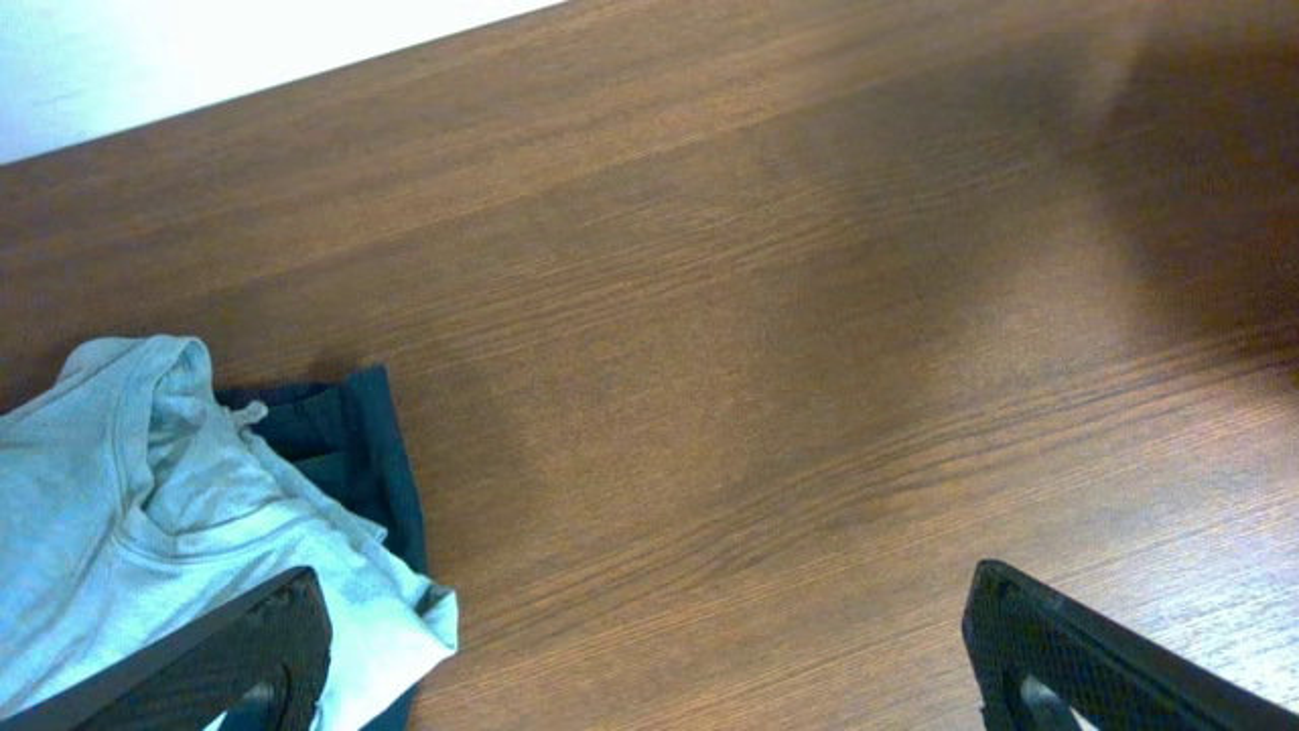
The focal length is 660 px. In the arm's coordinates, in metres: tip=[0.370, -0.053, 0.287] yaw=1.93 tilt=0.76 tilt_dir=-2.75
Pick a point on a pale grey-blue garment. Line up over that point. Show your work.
Pale grey-blue garment: at (143, 508)
Spot straight below the gripper: (663, 577)
Gap right in the picture: about -0.244 m
Gap up in the picture: about 0.028 m
Picture right, in the arm's axes = (cos(yaw), sin(yaw)) = (cos(1.93), sin(1.93)) = (-0.352, 0.936)
Picture up, in the arm's axes = (-sin(yaw), cos(yaw)) = (-0.936, -0.352)
Move = gap right * picture right + gap up * picture up = -0.244 * (-0.352, 0.936) + 0.028 * (-0.936, -0.352) = (0.060, -0.238) m
Goal = tip + move = (0.370, -0.053) + (0.060, -0.238) = (0.430, -0.291) m
Length of the move = sqrt(0.060^2 + (-0.238)^2) = 0.245 m
Lined up before moving (within 0.02 m)? 0.245 >= 0.02, so no
